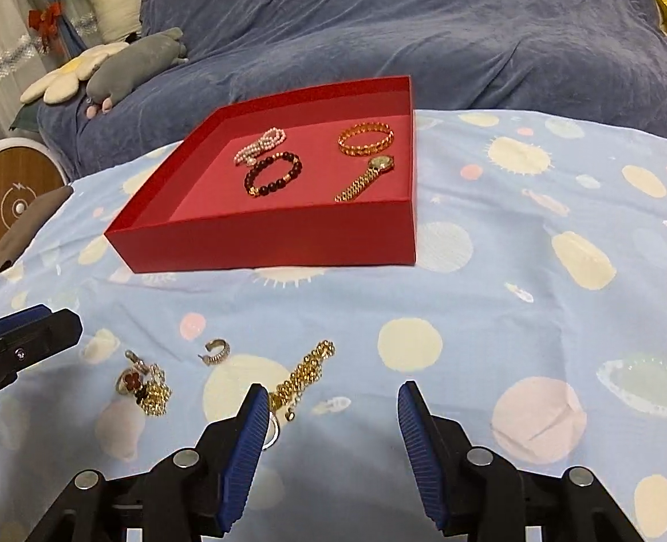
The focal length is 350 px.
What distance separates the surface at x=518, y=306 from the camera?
7.1 in

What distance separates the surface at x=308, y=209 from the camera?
7.7 in

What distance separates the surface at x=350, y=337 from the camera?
7.6 in

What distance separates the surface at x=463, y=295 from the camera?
7.7 in

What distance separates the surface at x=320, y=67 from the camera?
29.3 in

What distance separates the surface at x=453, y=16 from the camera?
31.6 in

